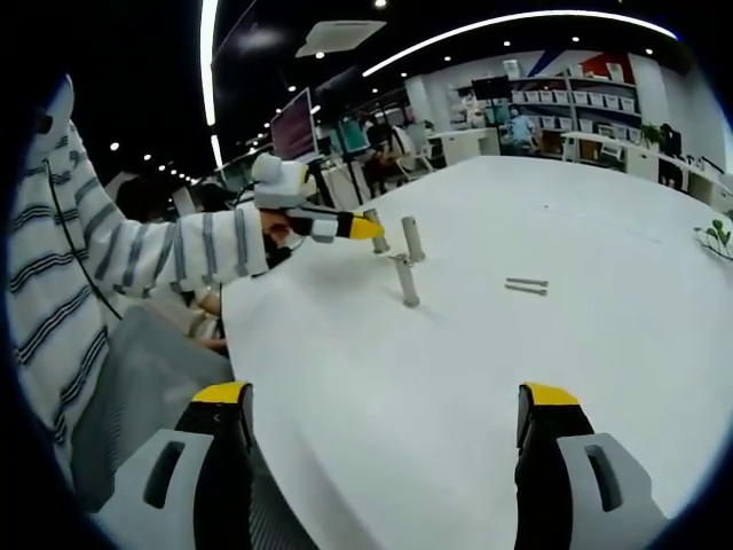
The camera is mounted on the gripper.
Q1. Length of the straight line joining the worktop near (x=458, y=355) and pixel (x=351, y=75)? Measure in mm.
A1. 2052 mm.

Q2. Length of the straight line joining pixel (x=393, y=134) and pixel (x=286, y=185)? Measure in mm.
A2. 2260 mm.

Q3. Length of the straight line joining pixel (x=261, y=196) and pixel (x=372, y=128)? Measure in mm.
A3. 2263 mm.

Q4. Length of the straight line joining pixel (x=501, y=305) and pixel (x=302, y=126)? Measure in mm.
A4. 755 mm.

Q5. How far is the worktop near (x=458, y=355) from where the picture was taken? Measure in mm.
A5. 206 mm.

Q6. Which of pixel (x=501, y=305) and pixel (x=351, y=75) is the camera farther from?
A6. Pixel (x=351, y=75).

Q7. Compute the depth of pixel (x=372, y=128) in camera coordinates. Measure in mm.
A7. 2062 mm.

